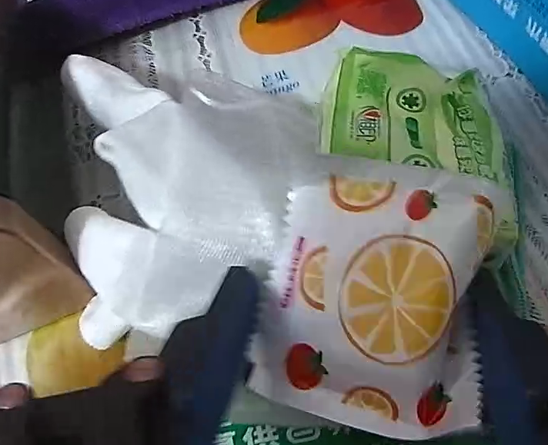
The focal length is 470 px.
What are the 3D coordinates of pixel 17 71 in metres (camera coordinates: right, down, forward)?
(-0.090, -0.047, 0.138)

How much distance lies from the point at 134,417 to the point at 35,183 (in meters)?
0.09

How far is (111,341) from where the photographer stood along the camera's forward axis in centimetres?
13.9

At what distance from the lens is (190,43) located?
19.9cm

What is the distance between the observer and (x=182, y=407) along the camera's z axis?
0.07 m

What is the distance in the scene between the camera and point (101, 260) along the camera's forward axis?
0.13 meters

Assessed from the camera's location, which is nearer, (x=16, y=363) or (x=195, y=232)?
(x=195, y=232)

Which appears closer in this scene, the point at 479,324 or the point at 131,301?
the point at 479,324

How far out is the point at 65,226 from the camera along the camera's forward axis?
0.14 meters

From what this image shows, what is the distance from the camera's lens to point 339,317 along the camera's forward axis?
0.347 feet

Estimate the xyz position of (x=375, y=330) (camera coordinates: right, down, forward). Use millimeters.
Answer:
(22, 25, 103)

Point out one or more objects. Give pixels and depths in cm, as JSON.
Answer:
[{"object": "green wipes pack", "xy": [405, 117], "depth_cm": 13.4}, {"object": "white glove", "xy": [198, 178], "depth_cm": 12.4}]

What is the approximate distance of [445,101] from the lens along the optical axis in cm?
13.7

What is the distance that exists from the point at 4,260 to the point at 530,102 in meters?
0.19

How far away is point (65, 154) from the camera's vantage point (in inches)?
6.87

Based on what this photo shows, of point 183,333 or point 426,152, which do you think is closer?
point 183,333

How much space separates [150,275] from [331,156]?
5.9cm

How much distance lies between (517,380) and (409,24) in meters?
0.17
